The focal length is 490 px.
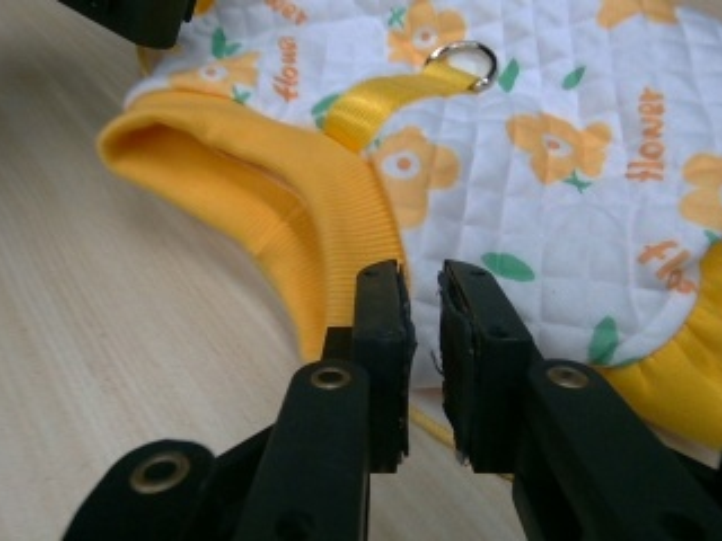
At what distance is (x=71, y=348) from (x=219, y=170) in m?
0.076

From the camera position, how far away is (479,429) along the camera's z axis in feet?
0.244

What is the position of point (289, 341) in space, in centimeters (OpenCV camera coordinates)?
(-2.2, 2.2, 15.3)

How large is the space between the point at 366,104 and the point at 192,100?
0.061 meters

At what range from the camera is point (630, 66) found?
0.128m

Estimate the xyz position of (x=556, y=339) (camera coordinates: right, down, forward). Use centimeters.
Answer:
(3.9, 1.4, 9.6)

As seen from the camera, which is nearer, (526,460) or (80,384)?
(526,460)

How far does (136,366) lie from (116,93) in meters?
0.131

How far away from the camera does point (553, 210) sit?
10.9 cm

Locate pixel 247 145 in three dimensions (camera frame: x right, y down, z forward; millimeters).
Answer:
(-31, -35, 136)

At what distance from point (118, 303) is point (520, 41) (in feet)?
0.525

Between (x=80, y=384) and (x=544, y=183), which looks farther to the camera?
(x=80, y=384)

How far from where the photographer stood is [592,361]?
9.4 centimetres

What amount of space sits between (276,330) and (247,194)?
43mm

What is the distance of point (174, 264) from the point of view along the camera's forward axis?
17.2cm

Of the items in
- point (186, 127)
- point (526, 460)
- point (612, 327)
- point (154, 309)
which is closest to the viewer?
point (526, 460)

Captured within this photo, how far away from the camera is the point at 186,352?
0.156 meters

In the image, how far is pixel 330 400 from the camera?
0.064 m

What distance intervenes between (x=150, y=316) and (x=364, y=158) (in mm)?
92

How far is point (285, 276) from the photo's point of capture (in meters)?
0.138

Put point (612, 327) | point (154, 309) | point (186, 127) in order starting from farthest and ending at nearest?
point (154, 309) → point (186, 127) → point (612, 327)

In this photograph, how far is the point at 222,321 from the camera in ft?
0.524
